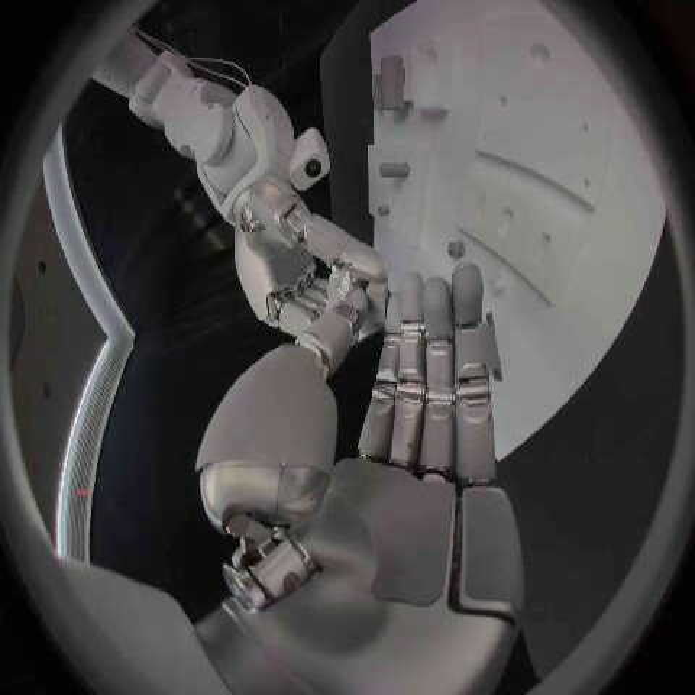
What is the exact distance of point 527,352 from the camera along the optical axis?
0.445ft

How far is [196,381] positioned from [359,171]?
1020 mm

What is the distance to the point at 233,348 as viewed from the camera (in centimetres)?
91.7

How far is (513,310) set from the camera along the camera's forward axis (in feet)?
0.467

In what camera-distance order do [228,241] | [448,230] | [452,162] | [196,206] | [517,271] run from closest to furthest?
[517,271] → [452,162] → [448,230] → [196,206] → [228,241]

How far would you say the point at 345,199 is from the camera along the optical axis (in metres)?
0.501

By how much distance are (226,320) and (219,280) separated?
357mm

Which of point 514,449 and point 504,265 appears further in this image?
point 514,449

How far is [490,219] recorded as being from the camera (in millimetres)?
134

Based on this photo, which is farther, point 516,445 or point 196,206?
point 196,206

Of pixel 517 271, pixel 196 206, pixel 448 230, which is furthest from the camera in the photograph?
pixel 196 206

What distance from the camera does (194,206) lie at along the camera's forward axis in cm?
81.2

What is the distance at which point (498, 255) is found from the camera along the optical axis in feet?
0.457

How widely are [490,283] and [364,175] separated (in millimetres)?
325

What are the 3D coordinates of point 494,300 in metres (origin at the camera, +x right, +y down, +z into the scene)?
(0.140, -0.037, 0.161)

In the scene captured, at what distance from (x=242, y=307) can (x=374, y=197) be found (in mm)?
1065

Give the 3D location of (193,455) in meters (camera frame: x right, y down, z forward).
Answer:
(-0.652, 0.357, 0.604)

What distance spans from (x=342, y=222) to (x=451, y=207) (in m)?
0.477

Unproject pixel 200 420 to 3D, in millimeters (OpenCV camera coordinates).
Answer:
(-666, 259, 690)

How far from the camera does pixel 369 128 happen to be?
10.50 inches

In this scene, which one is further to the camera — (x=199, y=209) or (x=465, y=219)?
(x=199, y=209)

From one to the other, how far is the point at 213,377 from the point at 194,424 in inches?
8.37

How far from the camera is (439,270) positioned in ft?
0.755
